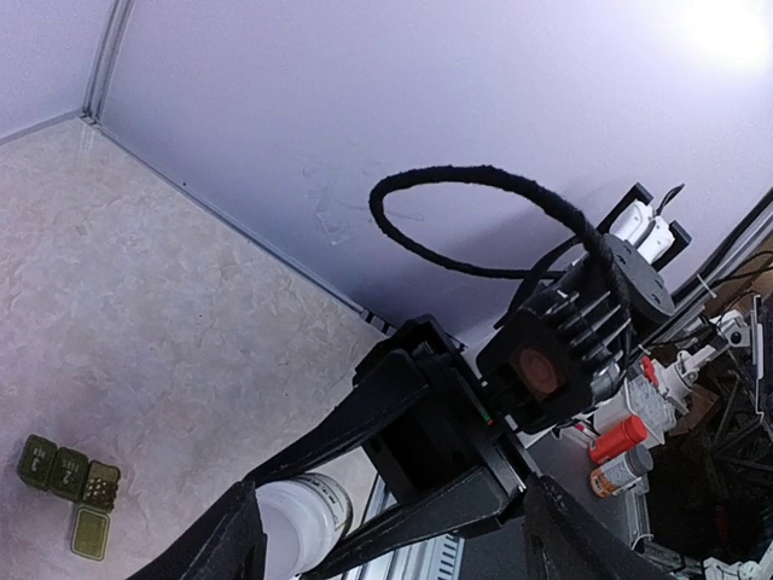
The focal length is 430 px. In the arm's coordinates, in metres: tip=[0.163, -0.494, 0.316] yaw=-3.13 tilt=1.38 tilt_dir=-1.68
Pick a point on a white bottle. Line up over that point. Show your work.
White bottle: at (300, 517)
Where the gripper would land: (327, 540)
Offset right in the image ≈ -0.012 m
Offset up in the image ≈ 0.003 m
Image right, in the arm's axes = (cos(yaw), sin(yaw)) = (cos(-3.13), sin(-3.13)) = (-1.000, -0.012)
Image up, in the arm's axes = (-sin(yaw), cos(yaw)) = (0.012, -1.000)
Move = offset right · image right + offset up · image up = -0.012 · (-1.000, -0.012) + 0.003 · (0.012, -1.000) = (0.012, -0.003) m
Goal = tip + move = (0.163, -0.494) + (0.012, -0.003) = (0.175, -0.497) m
Distance to move = √(0.012² + (-0.003)²) = 0.012 m
Already lined up (within 0.02 m)? 0.012 < 0.02, so yes
